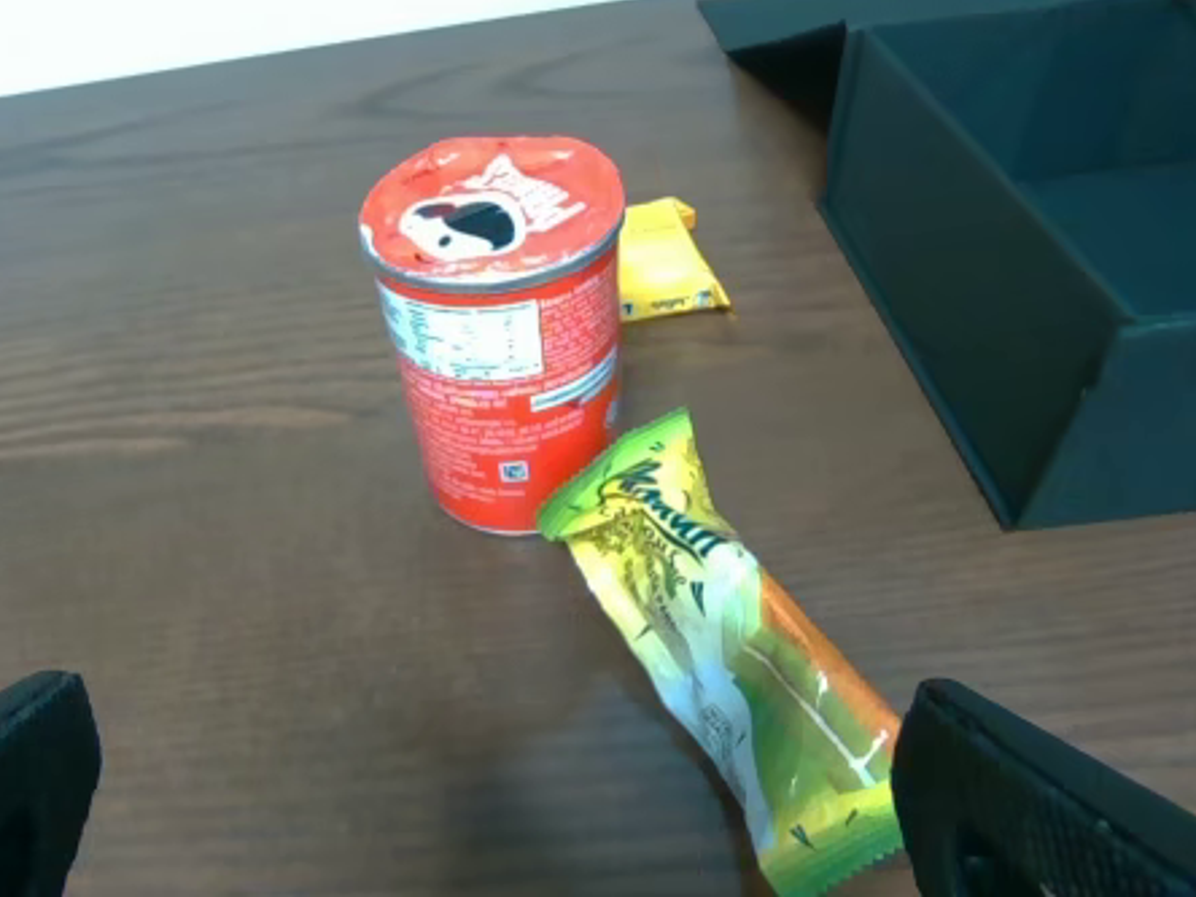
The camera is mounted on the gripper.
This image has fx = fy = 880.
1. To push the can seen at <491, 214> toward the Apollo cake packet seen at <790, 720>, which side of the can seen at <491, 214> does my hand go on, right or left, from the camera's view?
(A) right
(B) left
B
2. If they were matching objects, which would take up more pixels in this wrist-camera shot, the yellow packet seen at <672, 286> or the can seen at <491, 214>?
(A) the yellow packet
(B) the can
B
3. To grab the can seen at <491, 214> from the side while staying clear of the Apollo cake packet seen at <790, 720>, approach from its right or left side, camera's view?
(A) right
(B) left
B
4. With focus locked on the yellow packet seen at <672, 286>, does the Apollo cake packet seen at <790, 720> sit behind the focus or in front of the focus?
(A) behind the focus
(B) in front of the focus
B
